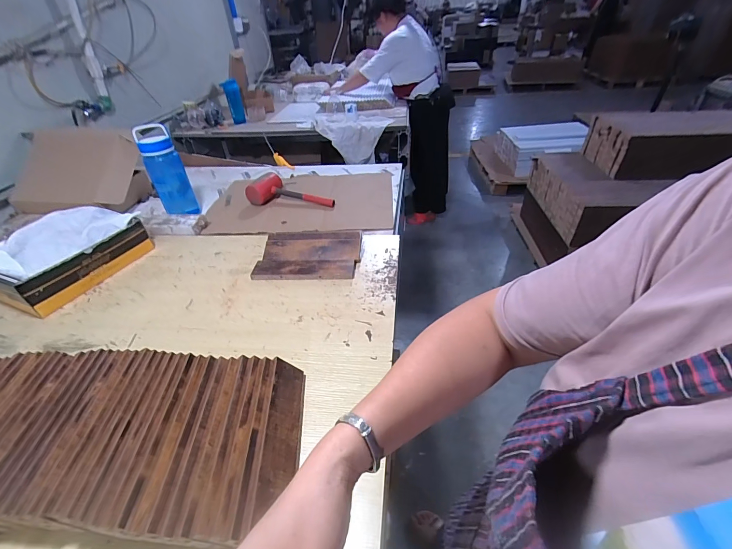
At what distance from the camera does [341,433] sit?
25.7 cm

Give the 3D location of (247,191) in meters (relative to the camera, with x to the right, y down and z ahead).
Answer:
(-0.409, -0.287, 1.169)

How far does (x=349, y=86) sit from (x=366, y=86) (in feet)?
0.476

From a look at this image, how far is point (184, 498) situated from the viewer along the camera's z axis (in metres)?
0.403

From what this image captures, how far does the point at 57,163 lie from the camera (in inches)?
47.62

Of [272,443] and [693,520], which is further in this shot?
[272,443]

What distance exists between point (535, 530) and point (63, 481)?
556 millimetres

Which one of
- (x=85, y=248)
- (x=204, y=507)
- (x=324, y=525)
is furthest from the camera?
(x=85, y=248)

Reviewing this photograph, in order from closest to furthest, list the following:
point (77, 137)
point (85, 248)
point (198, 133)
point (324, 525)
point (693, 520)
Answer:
point (693, 520) < point (324, 525) < point (85, 248) < point (77, 137) < point (198, 133)

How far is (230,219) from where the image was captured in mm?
1094

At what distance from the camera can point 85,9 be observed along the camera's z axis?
1.659 metres

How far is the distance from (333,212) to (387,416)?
935mm

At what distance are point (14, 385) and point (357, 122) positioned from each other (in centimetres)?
185.4

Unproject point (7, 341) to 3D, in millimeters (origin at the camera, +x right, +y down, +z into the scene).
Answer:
(-755, 142, 710)

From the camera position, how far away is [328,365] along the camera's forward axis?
0.607 m

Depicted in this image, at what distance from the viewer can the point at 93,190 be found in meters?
1.272

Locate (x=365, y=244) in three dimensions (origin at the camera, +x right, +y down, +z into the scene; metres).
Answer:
(-0.002, -0.082, 0.920)

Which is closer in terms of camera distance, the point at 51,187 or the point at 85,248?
the point at 85,248

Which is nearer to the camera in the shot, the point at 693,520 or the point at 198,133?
the point at 693,520

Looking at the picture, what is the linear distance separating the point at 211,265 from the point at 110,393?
42.8 centimetres

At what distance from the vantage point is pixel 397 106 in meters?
2.204

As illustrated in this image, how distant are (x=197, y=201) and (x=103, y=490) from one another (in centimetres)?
99.5

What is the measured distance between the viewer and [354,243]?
85.4cm
